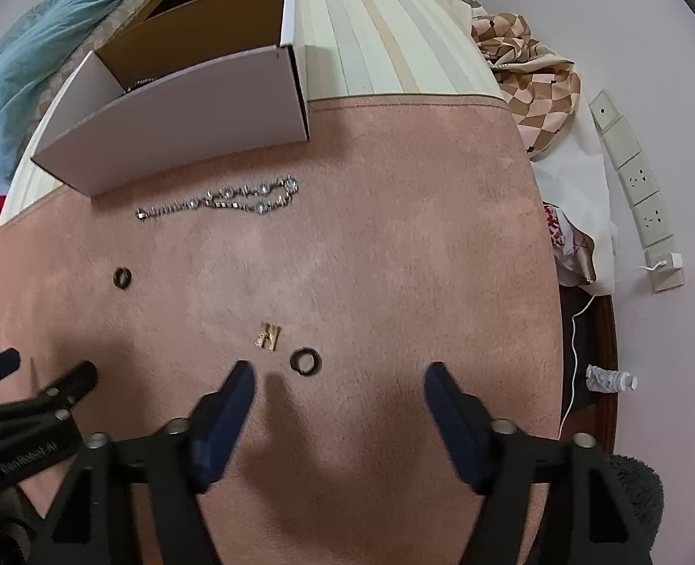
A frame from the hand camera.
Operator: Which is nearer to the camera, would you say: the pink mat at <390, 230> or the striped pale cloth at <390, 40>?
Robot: The pink mat
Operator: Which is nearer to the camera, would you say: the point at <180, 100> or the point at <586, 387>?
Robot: The point at <180, 100>
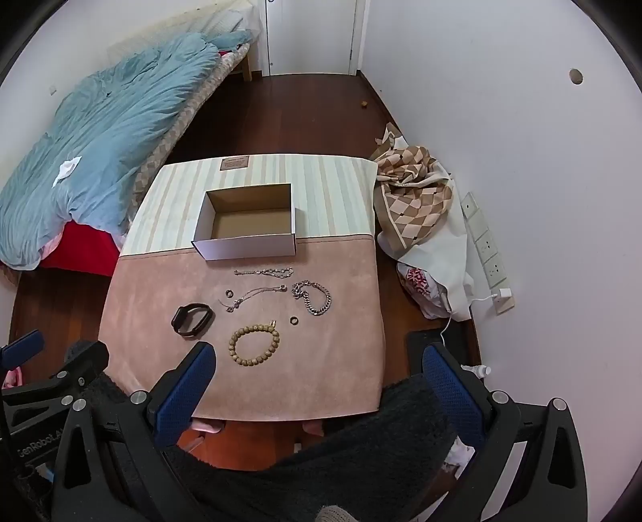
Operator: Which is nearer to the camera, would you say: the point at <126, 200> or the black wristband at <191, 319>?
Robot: The black wristband at <191, 319>
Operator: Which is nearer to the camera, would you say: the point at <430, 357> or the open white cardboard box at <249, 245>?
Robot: The point at <430, 357>
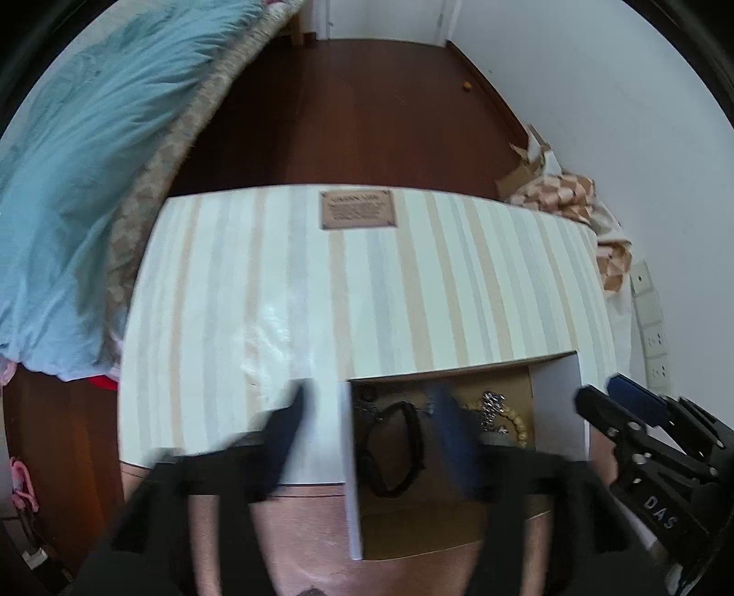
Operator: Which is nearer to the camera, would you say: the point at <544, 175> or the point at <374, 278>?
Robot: The point at <374, 278>
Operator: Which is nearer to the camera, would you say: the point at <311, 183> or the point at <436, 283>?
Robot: The point at <436, 283>
